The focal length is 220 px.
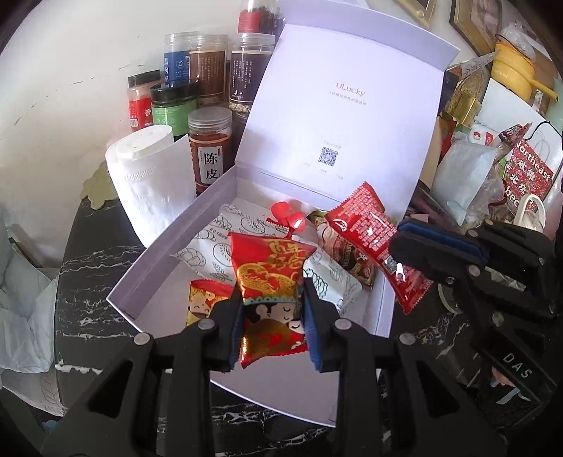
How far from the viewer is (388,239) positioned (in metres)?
0.107

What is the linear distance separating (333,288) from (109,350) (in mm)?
234

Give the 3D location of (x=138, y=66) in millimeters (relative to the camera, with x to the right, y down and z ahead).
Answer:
(-249, -289, 253)

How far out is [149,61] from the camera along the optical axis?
255 millimetres

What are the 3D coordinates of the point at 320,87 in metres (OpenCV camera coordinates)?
(0.055, -0.165, 0.217)

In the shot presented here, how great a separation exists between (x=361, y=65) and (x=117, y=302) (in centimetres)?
36.1

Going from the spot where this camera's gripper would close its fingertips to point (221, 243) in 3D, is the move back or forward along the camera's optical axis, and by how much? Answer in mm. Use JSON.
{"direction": "forward", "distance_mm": 71}

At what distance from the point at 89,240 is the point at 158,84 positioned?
24.6 centimetres

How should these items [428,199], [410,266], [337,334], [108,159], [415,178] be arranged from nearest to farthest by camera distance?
1. [337,334]
2. [410,266]
3. [108,159]
4. [415,178]
5. [428,199]

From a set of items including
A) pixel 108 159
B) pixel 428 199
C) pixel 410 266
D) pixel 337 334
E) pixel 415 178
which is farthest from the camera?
pixel 428 199

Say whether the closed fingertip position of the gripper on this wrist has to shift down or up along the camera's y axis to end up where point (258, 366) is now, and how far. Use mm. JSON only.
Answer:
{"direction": "down", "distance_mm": 95}

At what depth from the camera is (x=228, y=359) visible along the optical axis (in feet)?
0.208

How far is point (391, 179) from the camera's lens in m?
0.221

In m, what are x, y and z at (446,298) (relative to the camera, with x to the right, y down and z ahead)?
(0.243, 0.105, 0.222)

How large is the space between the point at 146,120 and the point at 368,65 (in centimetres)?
34.1

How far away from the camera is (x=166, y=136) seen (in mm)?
174

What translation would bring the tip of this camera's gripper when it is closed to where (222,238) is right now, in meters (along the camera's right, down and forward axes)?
(-0.051, -0.022, 0.077)

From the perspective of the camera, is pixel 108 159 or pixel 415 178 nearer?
pixel 108 159

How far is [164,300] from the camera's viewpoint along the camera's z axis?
195 millimetres

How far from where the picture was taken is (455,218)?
10.65 inches

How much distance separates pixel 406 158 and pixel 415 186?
0.035m

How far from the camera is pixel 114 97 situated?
0.892 ft

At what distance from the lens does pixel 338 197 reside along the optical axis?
247 millimetres

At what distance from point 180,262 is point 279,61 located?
279 mm

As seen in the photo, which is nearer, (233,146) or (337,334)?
(337,334)

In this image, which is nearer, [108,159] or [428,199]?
[108,159]

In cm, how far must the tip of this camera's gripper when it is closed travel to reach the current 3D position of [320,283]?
5.7
